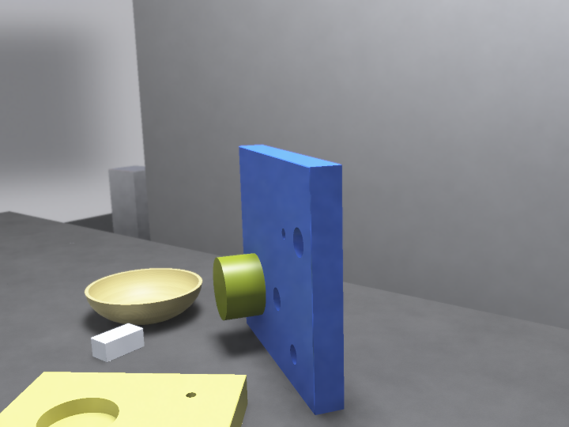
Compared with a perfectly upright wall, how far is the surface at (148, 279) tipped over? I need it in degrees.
26°
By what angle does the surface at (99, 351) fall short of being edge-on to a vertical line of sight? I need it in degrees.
0°
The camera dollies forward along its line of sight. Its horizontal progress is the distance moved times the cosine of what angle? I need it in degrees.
11°
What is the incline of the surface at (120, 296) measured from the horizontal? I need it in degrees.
43°
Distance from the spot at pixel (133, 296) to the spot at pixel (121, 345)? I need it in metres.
0.12 m
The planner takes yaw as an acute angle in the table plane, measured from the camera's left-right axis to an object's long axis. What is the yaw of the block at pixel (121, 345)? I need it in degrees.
52°
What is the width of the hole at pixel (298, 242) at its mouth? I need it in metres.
0.02 m
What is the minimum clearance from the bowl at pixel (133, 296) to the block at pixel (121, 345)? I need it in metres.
0.01 m
